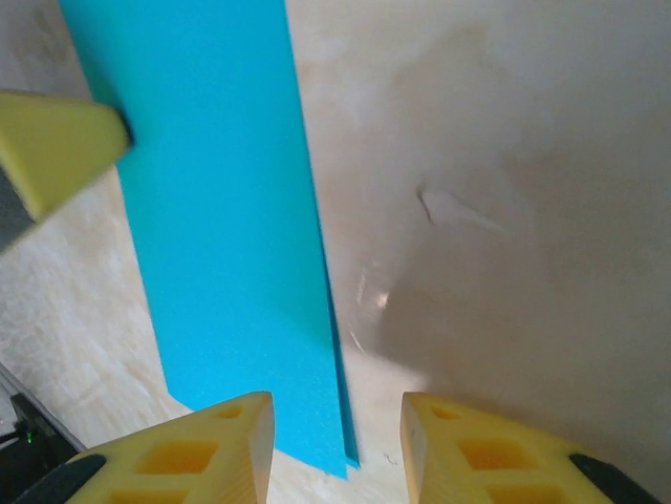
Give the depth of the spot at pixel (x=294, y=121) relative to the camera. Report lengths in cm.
9.4
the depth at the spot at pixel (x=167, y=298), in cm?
16.1
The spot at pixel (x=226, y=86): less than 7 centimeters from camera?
No.
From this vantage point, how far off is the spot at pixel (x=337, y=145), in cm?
8.9
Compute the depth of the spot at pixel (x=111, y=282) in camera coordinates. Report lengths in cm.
19.3
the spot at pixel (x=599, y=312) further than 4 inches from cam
No.
